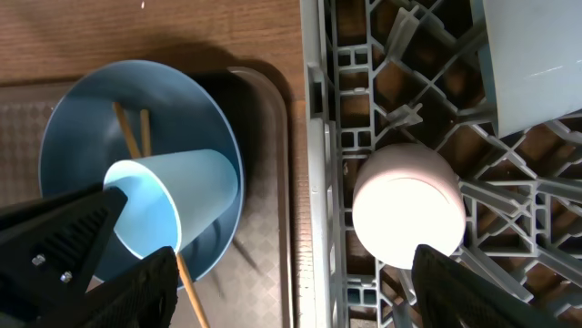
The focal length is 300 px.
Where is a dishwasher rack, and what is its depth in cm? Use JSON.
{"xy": [382, 74], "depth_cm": 24.7}
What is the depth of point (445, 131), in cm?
23.3
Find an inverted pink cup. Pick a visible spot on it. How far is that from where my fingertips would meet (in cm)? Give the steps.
Where the fingertips would meet: at (287, 271), depth: about 9.5 cm
Inverted pink cup: at (409, 210), depth: about 15.2 cm
Ahead = object depth - fingertip depth = 15.2 - 9.5 = 5.7 cm
Right of the fingertips: about 6.3 cm
Down from the fingertips: about -1.0 cm
Total distance = sqrt(ahead^2 + right^2 + down^2) = sqrt(5.7^2 + 6.3^2 + (-1.0)^2) = 8.6 cm
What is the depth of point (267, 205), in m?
0.278
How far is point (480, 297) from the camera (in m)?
0.062
